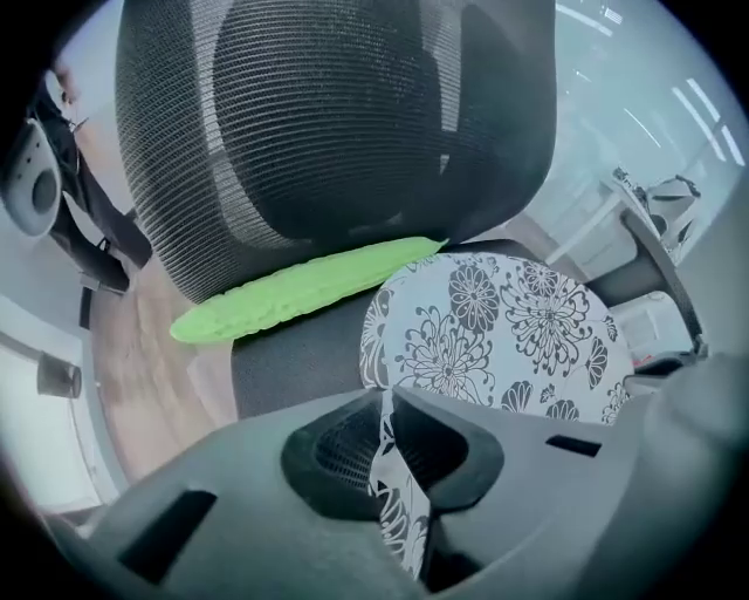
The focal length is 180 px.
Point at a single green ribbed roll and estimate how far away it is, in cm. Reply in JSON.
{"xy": [304, 287], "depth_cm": 15.3}
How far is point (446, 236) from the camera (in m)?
0.243
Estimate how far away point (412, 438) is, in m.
0.086
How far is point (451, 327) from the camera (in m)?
0.165
